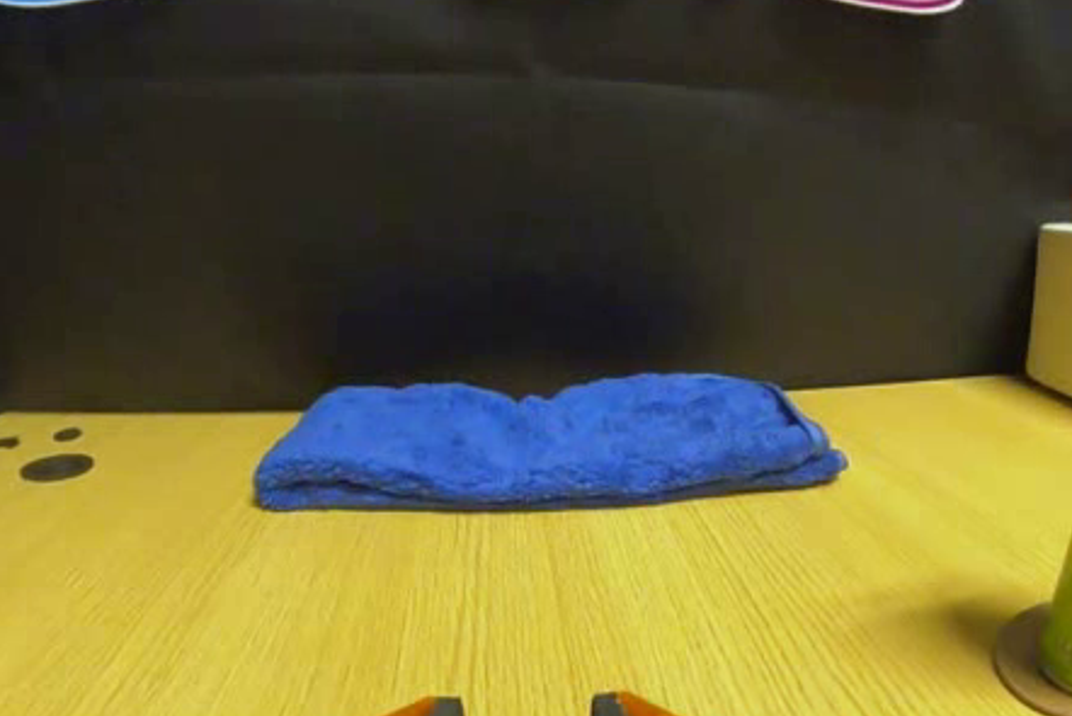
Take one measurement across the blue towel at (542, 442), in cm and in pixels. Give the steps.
Actual span ~ 32.6 cm
Edge pixels: (269, 454), (821, 431)
Apparent span = sqrt((821 - 269)**2 + (454 - 431)**2) = 552 px
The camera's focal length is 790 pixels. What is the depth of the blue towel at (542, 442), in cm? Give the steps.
Distance = focal length * actual span / apparent span = 790 * 32.6 / 552 = 46.7 cm
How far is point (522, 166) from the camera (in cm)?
53.7
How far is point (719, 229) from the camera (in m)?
0.569
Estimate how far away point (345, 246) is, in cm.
55.0
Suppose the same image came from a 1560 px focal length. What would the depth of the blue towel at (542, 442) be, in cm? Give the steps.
Distance = focal length * actual span / apparent span = 1560 * 32.6 / 552 = 92.1 cm
